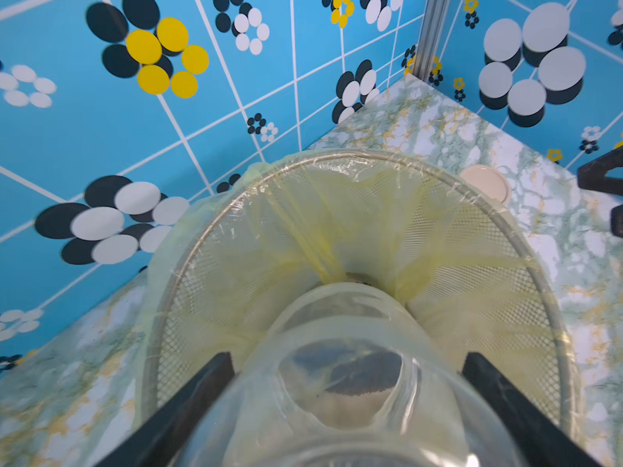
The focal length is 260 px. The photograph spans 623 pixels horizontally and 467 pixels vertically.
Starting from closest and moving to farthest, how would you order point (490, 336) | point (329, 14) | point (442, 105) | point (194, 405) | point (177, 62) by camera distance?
point (194, 405)
point (490, 336)
point (177, 62)
point (329, 14)
point (442, 105)

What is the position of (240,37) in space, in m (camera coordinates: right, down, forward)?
(-0.095, -0.254, 0.363)

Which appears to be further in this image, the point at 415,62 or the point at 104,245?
the point at 415,62

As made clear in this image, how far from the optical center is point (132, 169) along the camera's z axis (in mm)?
398

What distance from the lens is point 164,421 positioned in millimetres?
71

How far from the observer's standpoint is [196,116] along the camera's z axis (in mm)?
400

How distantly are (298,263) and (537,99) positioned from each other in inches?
24.75

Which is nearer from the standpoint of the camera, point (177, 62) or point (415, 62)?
point (177, 62)

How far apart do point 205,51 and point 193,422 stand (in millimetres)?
396

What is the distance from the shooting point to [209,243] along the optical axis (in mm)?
213

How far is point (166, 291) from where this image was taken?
19.3cm

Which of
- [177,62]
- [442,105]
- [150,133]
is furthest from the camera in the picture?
[442,105]

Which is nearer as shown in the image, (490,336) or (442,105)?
(490,336)

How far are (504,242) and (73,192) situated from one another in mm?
489

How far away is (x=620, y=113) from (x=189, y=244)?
2.411 ft

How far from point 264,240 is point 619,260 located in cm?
63.7

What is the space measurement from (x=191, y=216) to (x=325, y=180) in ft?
0.376

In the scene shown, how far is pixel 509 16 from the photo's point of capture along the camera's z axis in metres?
0.465

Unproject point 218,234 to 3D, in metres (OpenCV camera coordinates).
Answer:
(-0.071, 0.000, 0.216)

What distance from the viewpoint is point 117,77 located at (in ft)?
1.035

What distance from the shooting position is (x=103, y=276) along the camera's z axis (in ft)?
1.584

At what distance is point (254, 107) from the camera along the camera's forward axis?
17.75 inches

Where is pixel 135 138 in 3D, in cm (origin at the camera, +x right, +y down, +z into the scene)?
(-22.9, -11.9, 37.2)
